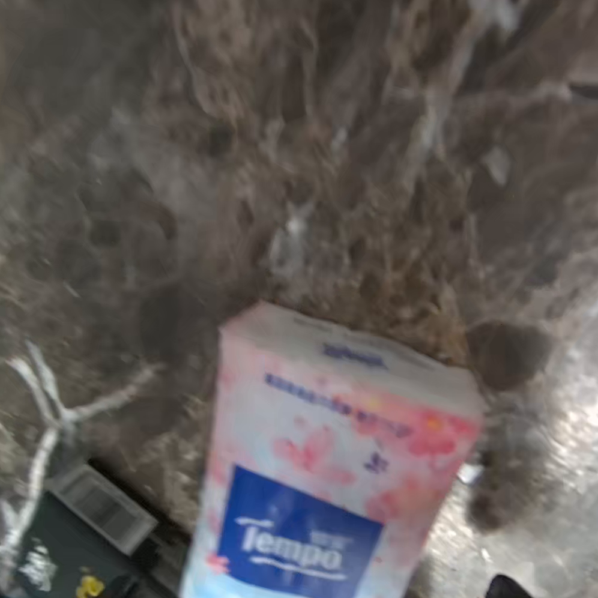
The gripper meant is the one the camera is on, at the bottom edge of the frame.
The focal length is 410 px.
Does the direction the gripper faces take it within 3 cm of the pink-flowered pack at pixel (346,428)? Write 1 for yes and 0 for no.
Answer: 0
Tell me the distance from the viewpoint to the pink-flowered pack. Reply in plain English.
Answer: About 8.1 cm.
